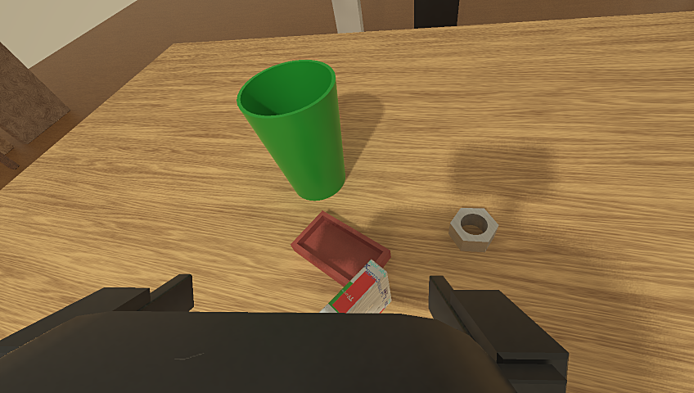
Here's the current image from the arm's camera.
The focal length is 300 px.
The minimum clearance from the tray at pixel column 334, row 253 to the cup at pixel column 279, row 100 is 0.022 m.
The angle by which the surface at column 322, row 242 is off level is 0°.
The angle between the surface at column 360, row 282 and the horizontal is 0°.
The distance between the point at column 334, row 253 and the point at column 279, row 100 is 0.151 m.
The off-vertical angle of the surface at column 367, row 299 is 1°.
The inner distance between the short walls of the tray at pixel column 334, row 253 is 0.069 m.
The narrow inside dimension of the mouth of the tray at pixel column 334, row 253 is 0.036 m.
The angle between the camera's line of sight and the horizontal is 50°.
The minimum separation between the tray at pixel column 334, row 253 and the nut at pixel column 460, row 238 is 0.054 m.
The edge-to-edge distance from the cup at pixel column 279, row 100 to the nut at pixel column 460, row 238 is 0.113 m.
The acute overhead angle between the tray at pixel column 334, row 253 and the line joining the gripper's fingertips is 38°.
